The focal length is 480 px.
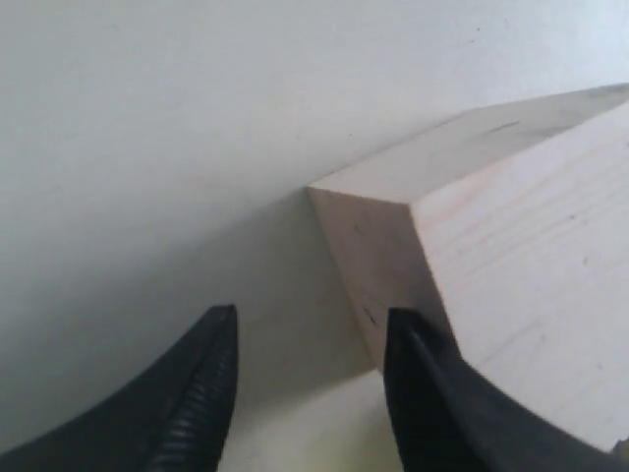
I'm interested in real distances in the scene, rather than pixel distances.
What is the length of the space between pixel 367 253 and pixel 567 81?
12.7 centimetres

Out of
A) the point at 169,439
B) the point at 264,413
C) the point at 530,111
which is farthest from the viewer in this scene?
the point at 264,413

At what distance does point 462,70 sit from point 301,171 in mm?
74

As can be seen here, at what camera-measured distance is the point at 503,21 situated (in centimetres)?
18.7

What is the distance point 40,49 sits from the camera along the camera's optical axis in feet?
0.47

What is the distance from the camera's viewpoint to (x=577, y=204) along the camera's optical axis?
0.11 meters

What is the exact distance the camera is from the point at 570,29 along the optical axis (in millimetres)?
196

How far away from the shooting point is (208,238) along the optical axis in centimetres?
16.3

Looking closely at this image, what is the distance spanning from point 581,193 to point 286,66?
100 millimetres

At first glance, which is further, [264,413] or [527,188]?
[264,413]

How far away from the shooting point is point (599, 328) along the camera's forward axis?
11.3cm

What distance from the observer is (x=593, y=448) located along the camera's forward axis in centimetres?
6.5

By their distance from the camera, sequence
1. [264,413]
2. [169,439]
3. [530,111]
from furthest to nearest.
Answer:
1. [264,413]
2. [530,111]
3. [169,439]

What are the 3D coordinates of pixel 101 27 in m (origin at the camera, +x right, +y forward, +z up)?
(-0.064, 0.147, 0.056)

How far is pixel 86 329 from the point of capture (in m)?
0.15

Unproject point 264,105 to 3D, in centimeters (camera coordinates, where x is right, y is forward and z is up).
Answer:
(-1.6, 16.4, 3.7)

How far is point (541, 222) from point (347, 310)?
0.296 feet

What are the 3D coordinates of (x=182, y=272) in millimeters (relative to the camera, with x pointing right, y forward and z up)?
(-44, 162, -20)

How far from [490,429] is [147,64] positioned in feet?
0.45

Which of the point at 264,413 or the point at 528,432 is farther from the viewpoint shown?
the point at 264,413

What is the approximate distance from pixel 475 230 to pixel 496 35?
11.7 cm

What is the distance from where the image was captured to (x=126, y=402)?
0.07 m

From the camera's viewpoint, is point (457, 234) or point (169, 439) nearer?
point (169, 439)
